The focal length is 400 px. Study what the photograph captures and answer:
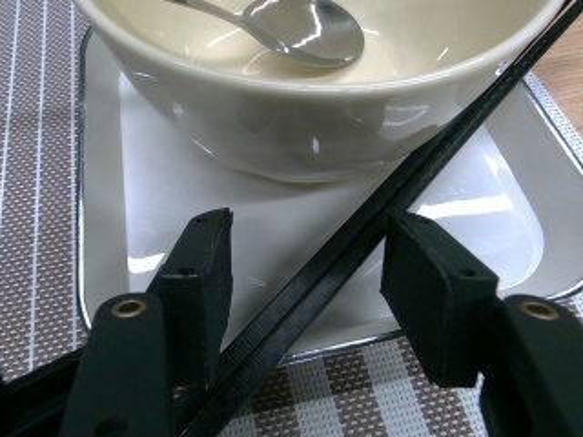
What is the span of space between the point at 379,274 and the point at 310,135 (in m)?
0.055

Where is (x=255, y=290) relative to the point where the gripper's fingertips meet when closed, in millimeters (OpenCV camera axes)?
(-15, 14, 9)

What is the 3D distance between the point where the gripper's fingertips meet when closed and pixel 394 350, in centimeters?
4.1

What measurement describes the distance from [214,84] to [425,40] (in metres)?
0.101

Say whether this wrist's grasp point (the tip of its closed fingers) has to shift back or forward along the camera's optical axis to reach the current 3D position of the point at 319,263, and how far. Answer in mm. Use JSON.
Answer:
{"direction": "back", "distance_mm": 19}

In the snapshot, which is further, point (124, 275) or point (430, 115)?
point (124, 275)

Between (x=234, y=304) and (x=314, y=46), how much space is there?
0.096 meters

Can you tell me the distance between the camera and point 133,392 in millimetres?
50

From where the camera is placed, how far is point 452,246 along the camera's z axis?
81 mm

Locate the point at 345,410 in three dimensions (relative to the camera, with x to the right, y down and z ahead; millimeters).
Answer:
(15, 53, 110)

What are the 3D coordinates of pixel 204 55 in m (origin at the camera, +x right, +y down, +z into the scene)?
(-0.033, -0.062, 0.149)

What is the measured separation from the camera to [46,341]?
11.5cm

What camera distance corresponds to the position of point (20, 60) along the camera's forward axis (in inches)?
6.57

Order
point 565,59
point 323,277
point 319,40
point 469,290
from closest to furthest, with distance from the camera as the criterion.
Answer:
point 469,290
point 323,277
point 319,40
point 565,59

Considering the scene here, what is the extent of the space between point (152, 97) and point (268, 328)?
6.1 cm

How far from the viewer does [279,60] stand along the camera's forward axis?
156 mm

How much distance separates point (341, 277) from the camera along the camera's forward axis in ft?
0.308

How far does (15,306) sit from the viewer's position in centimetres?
12.0

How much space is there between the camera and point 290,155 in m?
0.096

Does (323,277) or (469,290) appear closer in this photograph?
(469,290)

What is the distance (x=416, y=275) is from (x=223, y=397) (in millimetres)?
46

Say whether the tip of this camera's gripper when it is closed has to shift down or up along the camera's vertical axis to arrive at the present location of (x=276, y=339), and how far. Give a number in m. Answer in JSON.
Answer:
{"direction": "down", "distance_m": 0.018}

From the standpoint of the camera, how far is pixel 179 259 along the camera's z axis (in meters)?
0.076

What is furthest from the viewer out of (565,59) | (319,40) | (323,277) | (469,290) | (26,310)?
(565,59)

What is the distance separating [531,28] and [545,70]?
0.372 feet

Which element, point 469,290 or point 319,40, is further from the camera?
point 319,40

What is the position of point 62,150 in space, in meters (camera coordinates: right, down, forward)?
(-0.088, -0.026, 0.147)
